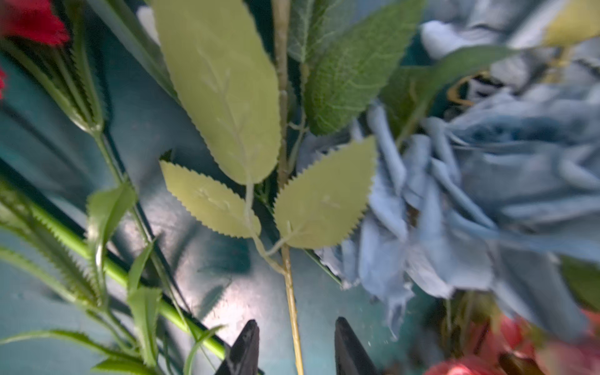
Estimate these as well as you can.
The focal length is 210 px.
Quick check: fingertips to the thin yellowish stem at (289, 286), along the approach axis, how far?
0.9 in.
